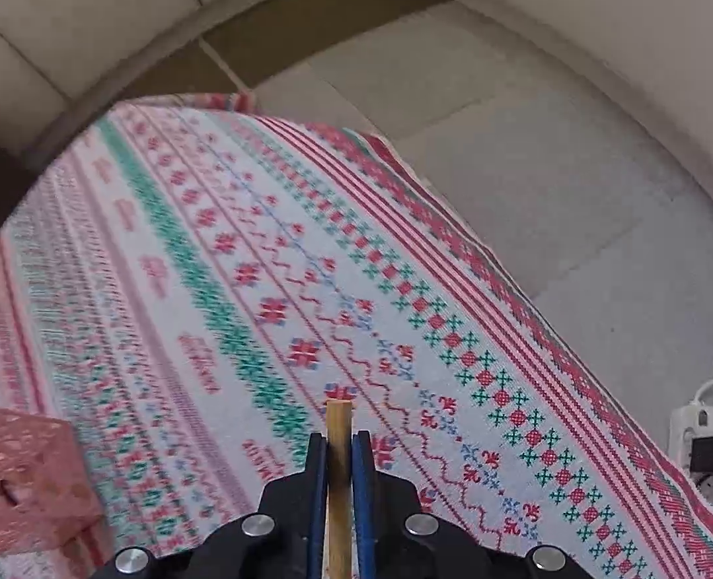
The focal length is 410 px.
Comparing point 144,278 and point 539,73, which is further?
point 539,73

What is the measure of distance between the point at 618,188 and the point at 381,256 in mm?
464

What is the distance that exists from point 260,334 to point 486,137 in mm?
485

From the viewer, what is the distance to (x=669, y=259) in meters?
0.421

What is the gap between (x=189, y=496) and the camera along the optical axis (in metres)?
0.177

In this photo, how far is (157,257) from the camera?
0.794ft

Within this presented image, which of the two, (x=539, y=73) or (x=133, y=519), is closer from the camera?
(x=133, y=519)

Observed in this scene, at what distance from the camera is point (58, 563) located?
0.572ft

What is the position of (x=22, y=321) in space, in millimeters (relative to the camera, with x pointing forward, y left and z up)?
(256, 279, -15)

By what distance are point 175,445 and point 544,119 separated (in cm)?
62.8

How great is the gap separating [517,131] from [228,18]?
807 mm

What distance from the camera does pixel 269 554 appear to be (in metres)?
0.065

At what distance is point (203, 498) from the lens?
17.6 centimetres

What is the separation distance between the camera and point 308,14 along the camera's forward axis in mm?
790

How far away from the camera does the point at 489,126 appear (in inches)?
21.81

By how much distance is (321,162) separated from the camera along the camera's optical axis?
242 mm

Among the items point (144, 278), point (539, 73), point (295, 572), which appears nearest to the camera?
point (295, 572)

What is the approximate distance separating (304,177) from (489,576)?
0.735 feet

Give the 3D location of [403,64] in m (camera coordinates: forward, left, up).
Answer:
(0.647, -0.086, 0.406)

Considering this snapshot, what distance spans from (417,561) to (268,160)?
24.2cm

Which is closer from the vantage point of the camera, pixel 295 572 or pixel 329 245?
pixel 295 572

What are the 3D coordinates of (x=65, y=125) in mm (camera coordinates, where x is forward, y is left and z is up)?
(805, 745, 465)

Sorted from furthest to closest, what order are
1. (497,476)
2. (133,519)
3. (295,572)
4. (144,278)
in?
(144,278) → (133,519) → (497,476) → (295,572)
